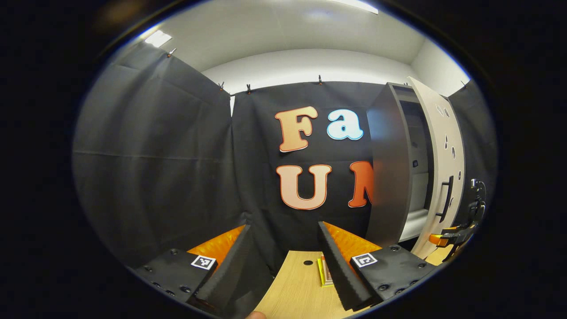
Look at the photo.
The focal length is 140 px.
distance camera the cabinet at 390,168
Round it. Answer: 43 cm
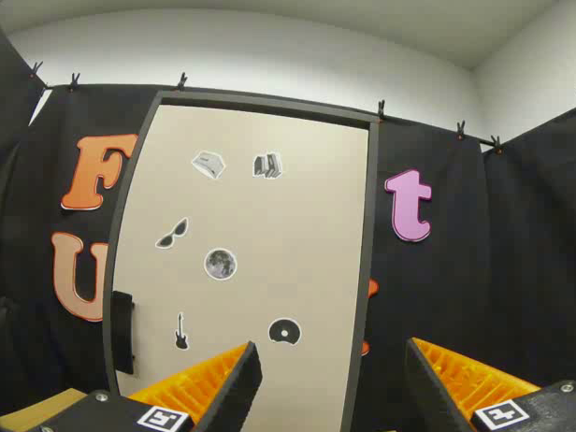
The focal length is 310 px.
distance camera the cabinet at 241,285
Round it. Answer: 41 cm
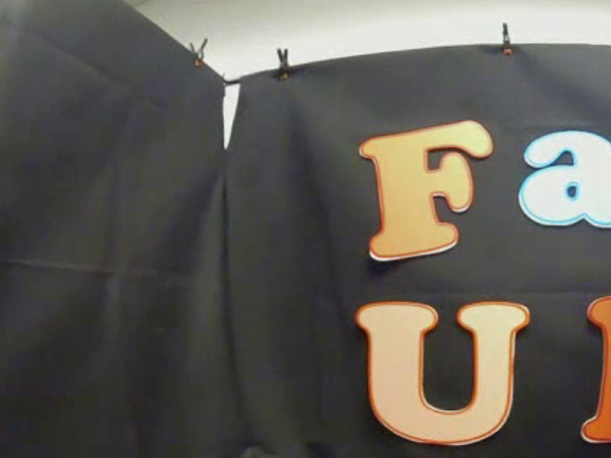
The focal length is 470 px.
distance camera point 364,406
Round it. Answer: 89 cm
